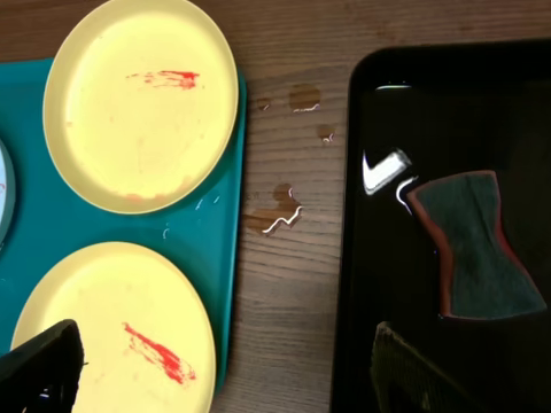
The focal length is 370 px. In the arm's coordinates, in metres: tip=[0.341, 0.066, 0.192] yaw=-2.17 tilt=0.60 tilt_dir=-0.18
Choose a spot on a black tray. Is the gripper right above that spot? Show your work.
Black tray: pixel (479, 107)
Spot straight below the gripper: (297, 279)
Offset right in the picture: about 0.128 m
Offset up in the picture: about 0.120 m
Picture right, in the arm's axes = (cos(yaw), sin(yaw)) = (cos(-2.17), sin(-2.17)) = (-0.564, -0.826)
Picture up, in the arm's axes = (-sin(yaw), cos(yaw)) = (0.826, -0.564)
Move = offset right * picture right + offset up * picture up = 0.128 * (-0.564, -0.826) + 0.120 * (0.826, -0.564) = (0.027, -0.173) m
Goal = tip + move = (0.341, 0.066) + (0.027, -0.173) = (0.368, -0.107) m
Length of the move = sqrt(0.027^2 + (-0.173)^2) = 0.175 m
Lined up (within 0.02 m)? 0.175 >= 0.02, so no
